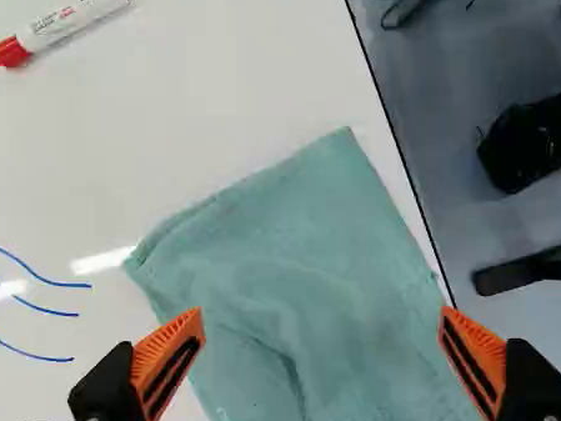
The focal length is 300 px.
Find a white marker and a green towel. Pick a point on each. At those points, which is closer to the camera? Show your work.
White marker: at (69, 20), depth ≈ 23.3 cm
Green towel: at (292, 310), depth ≈ 21.0 cm
Compare the depths: 21.0 < 23.3
Answer: green towel
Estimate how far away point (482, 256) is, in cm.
101.7
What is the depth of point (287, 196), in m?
0.217
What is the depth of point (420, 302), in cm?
21.8
